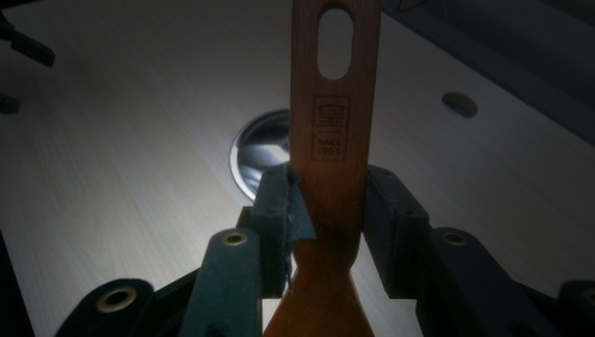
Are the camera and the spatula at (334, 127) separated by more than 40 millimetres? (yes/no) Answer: yes
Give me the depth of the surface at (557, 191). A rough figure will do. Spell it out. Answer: three hundred forty-nine millimetres
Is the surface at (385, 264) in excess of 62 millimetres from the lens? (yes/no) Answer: yes
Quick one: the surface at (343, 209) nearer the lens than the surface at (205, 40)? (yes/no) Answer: yes
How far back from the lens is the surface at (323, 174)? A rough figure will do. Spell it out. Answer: ninety-four millimetres
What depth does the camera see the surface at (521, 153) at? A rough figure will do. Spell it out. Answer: three hundred seventy-six millimetres
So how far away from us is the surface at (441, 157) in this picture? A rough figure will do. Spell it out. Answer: three hundred sixty-five millimetres
